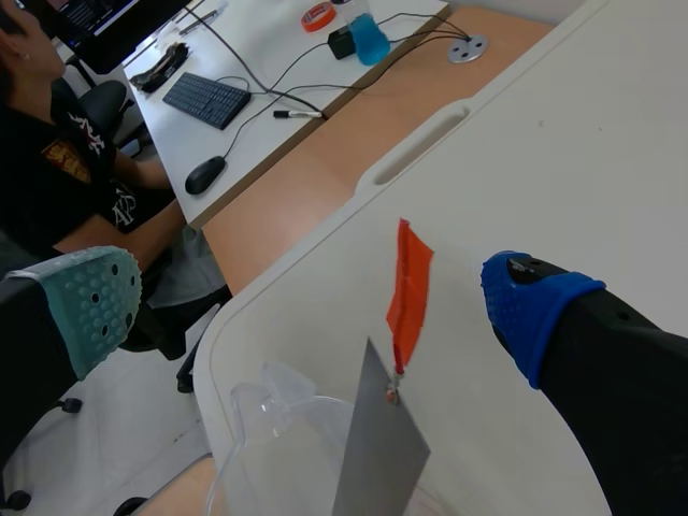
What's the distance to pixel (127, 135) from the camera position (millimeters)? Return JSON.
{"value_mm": 2724}

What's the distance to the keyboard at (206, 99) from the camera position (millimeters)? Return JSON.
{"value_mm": 1075}

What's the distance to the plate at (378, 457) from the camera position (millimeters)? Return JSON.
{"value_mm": 145}

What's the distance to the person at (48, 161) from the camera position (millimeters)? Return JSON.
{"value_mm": 833}

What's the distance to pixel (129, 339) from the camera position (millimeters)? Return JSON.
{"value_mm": 1190}

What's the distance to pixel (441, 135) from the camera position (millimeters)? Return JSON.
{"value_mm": 380}

